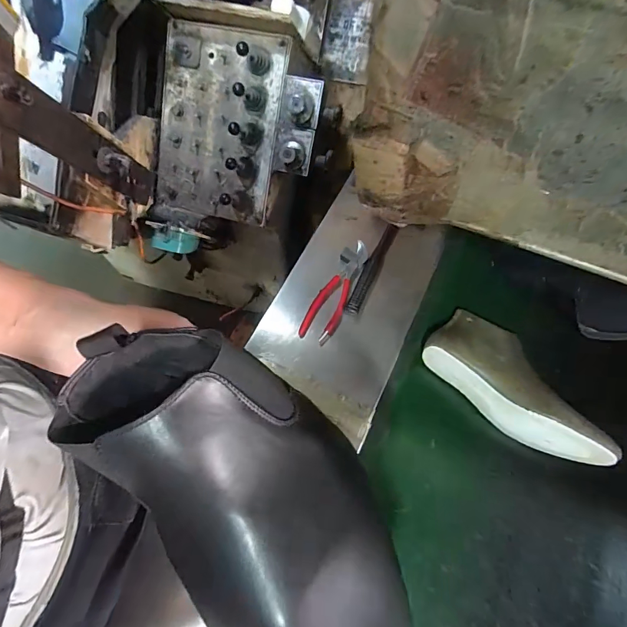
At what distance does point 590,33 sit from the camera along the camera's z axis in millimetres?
149

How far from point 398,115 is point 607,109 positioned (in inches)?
3.79

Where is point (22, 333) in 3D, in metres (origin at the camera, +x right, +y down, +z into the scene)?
(-0.209, 0.014, 0.282)

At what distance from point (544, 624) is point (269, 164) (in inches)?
32.04

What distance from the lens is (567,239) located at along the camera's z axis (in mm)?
240

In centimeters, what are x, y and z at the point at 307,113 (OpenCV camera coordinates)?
(-1.2, -37.7, 74.1)

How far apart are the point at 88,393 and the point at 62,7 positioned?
0.781 m

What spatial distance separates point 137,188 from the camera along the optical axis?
0.751 metres

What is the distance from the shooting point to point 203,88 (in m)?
0.755

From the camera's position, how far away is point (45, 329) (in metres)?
0.280

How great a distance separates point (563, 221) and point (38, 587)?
0.454 metres

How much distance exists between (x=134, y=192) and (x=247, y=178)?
0.711 ft

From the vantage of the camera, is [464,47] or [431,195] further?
[431,195]

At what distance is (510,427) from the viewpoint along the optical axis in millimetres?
563

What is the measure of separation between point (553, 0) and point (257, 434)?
25.4 centimetres

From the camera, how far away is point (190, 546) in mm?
250

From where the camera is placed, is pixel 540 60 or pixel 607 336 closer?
pixel 540 60

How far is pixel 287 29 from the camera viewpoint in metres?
0.689

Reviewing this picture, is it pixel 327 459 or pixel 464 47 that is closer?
pixel 464 47

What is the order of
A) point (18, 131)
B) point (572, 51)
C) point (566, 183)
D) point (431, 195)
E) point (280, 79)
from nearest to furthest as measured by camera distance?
point (572, 51) → point (566, 183) → point (431, 195) → point (18, 131) → point (280, 79)

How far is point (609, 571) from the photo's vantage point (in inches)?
20.19

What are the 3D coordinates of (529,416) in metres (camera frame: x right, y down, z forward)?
(0.287, 0.138, 0.523)

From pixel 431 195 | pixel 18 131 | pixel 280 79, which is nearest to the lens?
pixel 431 195
